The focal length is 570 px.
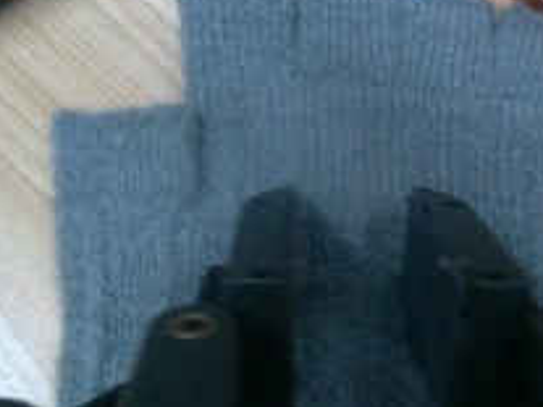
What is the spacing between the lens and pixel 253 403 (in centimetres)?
7.4

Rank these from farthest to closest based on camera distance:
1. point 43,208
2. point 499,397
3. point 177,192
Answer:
point 43,208 > point 177,192 > point 499,397

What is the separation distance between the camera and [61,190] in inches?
4.62

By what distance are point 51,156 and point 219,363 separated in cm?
8.3

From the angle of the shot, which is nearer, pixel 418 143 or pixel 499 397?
pixel 499 397

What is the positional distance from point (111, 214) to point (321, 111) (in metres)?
0.042

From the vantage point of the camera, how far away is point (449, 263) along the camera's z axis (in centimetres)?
7.5

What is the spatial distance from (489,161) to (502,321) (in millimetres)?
41

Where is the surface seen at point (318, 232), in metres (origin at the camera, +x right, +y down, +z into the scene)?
(0.008, 0.005, 0.099)

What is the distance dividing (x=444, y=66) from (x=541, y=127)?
0.071 feet

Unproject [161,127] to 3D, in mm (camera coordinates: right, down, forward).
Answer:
(-20, -14, 107)

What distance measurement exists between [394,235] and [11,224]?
81 mm

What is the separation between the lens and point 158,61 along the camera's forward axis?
0.136 meters

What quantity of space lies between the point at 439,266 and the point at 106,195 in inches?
2.34

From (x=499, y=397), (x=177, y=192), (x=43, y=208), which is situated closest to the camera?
(x=499, y=397)

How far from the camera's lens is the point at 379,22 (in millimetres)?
114

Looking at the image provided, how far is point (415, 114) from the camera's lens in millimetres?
107

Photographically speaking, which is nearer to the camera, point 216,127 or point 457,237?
point 457,237

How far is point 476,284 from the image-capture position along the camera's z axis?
69 mm

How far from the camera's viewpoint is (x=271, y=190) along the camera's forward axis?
10.0cm

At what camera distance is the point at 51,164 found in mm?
126

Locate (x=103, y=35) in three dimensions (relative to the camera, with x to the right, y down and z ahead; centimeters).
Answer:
(-4.0, -4.0, 13.9)
